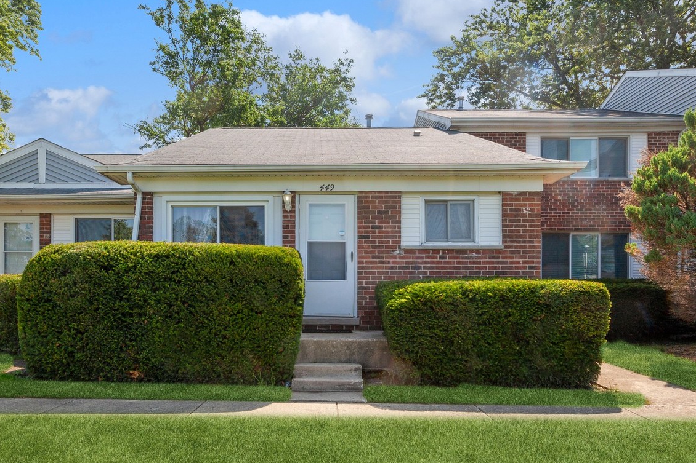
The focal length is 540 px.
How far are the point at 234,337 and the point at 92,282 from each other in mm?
1801

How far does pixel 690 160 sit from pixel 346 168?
18.1ft

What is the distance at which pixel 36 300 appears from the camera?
6586 mm

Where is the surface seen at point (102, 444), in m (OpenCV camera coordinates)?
(-1.90, 1.66, 4.20)

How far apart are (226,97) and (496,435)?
23.1 meters

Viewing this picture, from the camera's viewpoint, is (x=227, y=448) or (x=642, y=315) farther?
(x=642, y=315)

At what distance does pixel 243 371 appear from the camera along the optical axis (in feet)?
21.5

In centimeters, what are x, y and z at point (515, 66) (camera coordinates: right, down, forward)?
(878, -865, 2793)

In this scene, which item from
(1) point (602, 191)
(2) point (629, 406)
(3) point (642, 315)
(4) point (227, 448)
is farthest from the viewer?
(1) point (602, 191)

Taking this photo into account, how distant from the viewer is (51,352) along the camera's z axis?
659 centimetres

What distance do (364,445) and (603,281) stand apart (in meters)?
8.82

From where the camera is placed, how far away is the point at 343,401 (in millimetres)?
5903

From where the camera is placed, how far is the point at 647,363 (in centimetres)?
802

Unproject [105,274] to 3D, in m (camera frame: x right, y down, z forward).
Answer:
(-2.89, 0.52, 6.54)

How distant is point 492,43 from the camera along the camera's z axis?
2855cm

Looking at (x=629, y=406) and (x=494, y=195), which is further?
(x=494, y=195)

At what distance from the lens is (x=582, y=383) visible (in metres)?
6.45

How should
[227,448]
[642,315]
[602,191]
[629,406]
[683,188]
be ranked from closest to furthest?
1. [227,448]
2. [629,406]
3. [683,188]
4. [642,315]
5. [602,191]

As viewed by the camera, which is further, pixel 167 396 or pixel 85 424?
pixel 167 396

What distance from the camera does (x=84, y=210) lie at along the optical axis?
1184cm

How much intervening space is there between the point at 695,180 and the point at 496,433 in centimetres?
592

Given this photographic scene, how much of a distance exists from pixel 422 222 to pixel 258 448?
5.45 meters

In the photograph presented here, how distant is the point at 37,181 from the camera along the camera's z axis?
12263 mm
